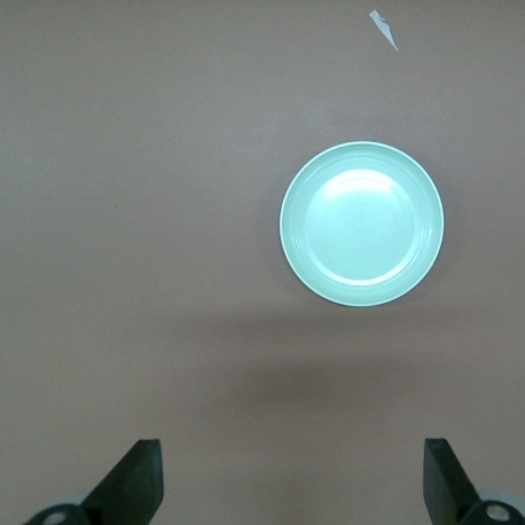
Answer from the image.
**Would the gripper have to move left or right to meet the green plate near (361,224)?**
right

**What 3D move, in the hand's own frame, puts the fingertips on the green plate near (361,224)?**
right by 5.9 cm, up by 9.7 cm, forward by 40.2 cm

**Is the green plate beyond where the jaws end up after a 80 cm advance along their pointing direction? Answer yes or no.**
no

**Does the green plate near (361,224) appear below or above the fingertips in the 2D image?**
above

